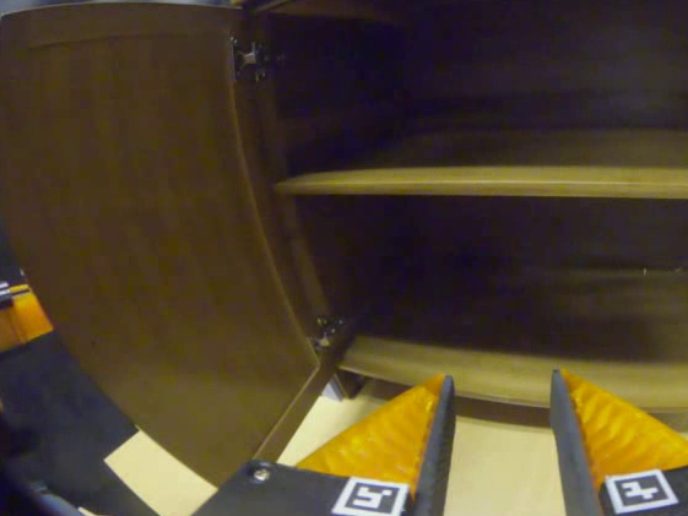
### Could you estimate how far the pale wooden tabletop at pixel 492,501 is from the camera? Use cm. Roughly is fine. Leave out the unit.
36

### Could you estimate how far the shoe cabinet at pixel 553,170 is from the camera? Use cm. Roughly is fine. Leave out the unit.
27

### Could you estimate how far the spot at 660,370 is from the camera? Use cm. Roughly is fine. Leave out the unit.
34

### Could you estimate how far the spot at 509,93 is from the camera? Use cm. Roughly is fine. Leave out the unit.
48

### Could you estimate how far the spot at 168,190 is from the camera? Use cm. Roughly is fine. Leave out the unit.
32

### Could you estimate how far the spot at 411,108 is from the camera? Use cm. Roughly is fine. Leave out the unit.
59

